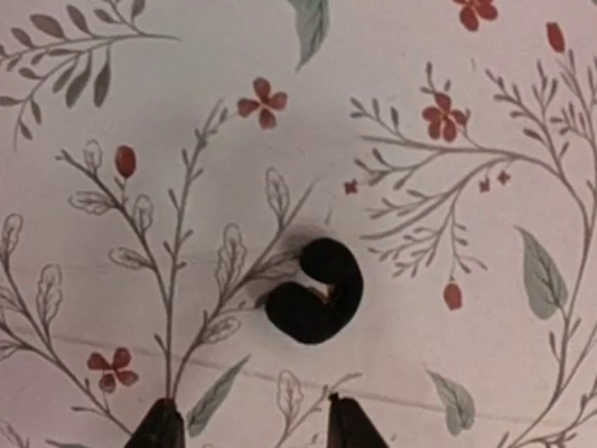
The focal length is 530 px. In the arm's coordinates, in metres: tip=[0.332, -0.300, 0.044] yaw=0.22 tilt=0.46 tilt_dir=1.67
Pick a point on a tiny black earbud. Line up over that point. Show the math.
Tiny black earbud: pixel (307, 315)
Spot straight below the gripper: (247, 347)
Offset right in the picture ≈ 0.015 m
Offset up in the picture ≈ 0.010 m
Picture right, in the arm's axes = (cos(yaw), sin(yaw)) = (cos(0.22), sin(0.22)) = (0.976, 0.218)
Picture up, in the arm's axes = (-sin(yaw), cos(yaw)) = (-0.218, 0.976)
Move = offset right · picture right + offset up · picture up = 0.015 · (0.976, 0.218) + 0.010 · (-0.218, 0.976) = (0.012, 0.013) m
New position = tip + move = (0.332, -0.300) + (0.012, 0.013) = (0.344, -0.287) m
Length of the move = √(0.012² + 0.013²) = 0.018 m
Already lined up (within 0.02 m)? 0.018 < 0.02, so yes
